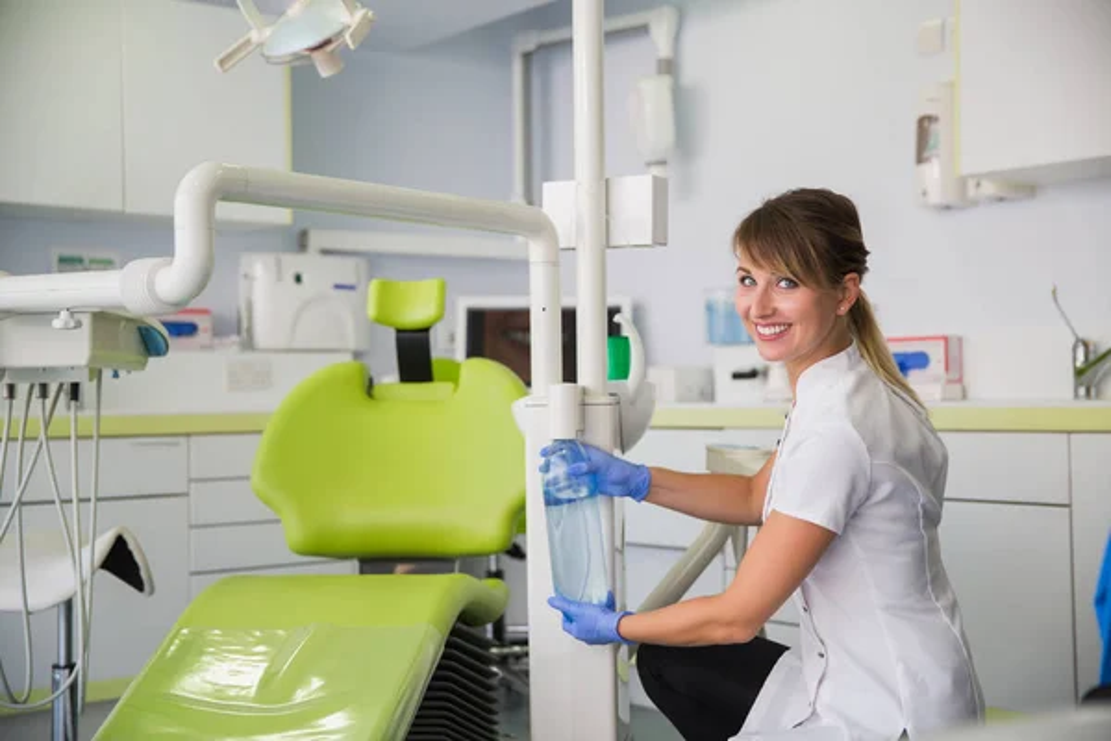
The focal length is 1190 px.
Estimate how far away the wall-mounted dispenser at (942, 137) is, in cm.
348.8
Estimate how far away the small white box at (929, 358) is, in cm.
346.9
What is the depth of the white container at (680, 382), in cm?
406.6
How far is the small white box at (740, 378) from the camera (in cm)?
392.2
